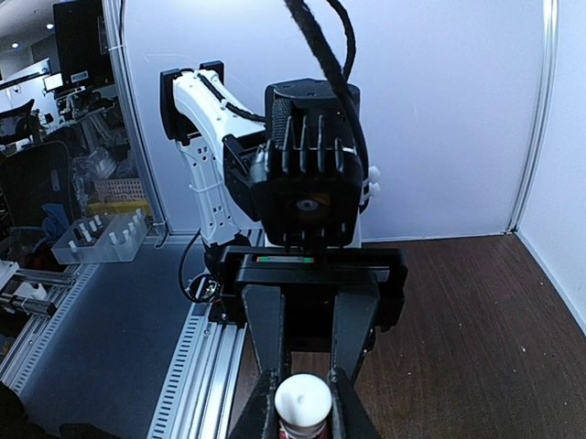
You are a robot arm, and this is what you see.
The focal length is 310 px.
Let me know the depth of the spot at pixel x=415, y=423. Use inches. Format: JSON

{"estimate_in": 15}

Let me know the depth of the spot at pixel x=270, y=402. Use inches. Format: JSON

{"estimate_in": 3}

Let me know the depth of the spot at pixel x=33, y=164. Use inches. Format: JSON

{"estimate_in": 42}

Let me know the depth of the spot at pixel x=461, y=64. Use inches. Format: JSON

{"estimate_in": 22}

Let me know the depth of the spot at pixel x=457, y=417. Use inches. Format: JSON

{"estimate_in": 14}

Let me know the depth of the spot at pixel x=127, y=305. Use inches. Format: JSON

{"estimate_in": 24}

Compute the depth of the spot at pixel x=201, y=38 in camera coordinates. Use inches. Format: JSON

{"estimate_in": 22}

